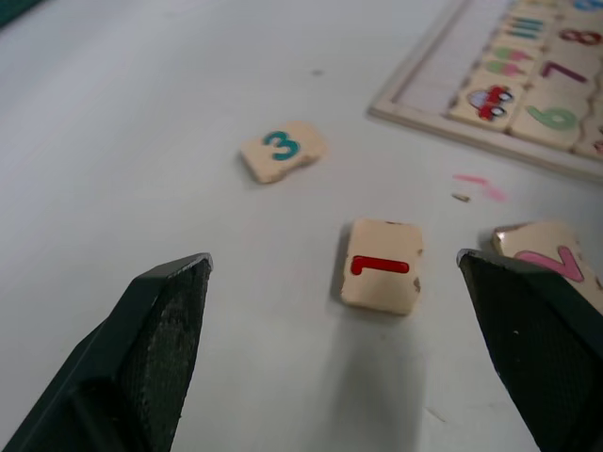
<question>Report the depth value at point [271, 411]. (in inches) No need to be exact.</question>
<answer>5 in</answer>
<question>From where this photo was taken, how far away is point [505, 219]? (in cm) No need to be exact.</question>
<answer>15 cm</answer>
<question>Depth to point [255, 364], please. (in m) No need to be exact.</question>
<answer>0.13 m</answer>
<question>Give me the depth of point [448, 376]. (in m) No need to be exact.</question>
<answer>0.12 m</answer>
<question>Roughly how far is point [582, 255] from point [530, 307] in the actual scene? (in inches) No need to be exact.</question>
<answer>4 in</answer>
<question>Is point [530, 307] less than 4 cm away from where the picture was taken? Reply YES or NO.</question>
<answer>NO</answer>
